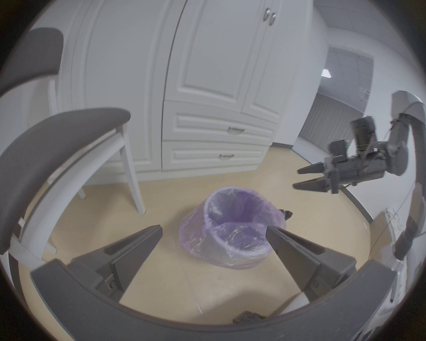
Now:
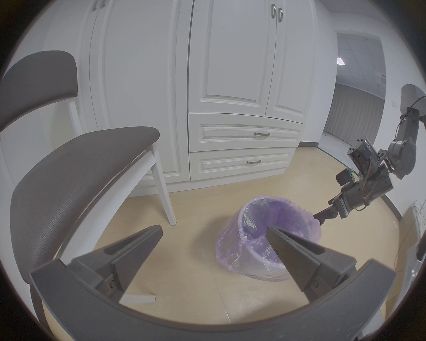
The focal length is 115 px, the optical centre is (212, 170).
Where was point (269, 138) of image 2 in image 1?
[243, 133]
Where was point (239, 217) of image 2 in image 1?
[206, 204]
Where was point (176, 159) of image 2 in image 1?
[148, 146]
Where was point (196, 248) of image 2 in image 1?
[164, 238]
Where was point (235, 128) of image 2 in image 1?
[210, 120]
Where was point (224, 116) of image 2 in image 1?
[200, 107]
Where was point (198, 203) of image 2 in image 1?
[169, 193]
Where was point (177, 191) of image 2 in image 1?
[148, 180]
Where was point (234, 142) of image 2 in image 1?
[208, 134]
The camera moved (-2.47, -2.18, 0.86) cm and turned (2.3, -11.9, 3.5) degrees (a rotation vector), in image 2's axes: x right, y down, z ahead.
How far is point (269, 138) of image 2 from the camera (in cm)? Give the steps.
In image 1: (243, 133)
Lens distortion: too large to triangulate
Estimated depth ≈ 62.7 cm
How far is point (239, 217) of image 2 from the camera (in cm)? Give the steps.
In image 1: (206, 204)
Lens distortion: small
Without the rotation = (206, 204) rotated by (-2.3, 11.9, -3.5) degrees = (232, 209)
Parallax in y = 209 - 217 = -8 px, too small to triangulate
Estimated depth ≈ 29.8 cm
